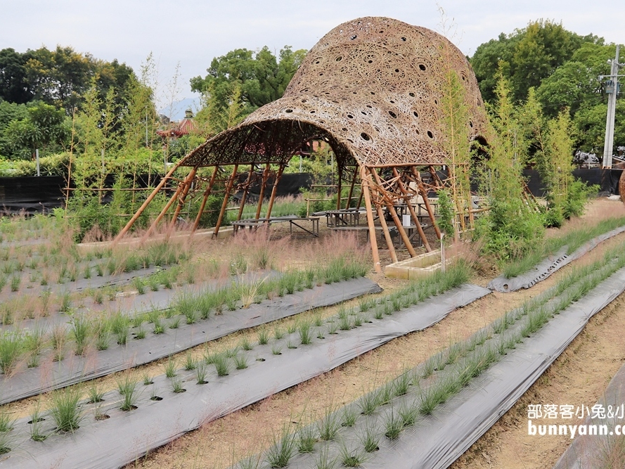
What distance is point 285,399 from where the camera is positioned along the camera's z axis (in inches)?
158

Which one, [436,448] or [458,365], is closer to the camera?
[436,448]

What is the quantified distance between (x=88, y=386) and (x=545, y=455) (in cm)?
299

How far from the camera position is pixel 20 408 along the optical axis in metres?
3.73

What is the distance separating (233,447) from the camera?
3.07 m

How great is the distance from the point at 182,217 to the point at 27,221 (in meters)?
3.38

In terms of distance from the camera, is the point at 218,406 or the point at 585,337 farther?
the point at 585,337

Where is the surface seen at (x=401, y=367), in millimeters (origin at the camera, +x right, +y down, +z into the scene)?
(715, 1072, 4647)

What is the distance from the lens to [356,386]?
427 centimetres

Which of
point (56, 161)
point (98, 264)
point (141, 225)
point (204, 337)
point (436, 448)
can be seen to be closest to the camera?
point (436, 448)

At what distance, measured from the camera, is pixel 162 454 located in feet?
10.5

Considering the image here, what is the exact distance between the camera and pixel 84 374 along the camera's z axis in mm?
4089

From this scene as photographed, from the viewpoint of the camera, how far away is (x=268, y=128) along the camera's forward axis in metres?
12.4

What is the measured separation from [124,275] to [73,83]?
4218cm

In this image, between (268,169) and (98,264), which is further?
(268,169)

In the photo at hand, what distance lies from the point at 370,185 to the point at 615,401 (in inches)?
220

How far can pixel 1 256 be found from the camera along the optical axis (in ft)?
26.7

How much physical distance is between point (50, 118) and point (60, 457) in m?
22.9

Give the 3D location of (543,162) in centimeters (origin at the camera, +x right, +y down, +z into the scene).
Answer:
(617, -194, 1543)

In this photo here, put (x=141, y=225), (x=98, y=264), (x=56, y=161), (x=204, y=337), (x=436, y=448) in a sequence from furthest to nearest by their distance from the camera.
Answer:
(x=56, y=161) → (x=141, y=225) → (x=98, y=264) → (x=204, y=337) → (x=436, y=448)

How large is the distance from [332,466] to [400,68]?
9.57 meters

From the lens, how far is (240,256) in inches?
319

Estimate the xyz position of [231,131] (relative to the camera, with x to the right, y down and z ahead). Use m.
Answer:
(-1.46, -1.86, 10.37)
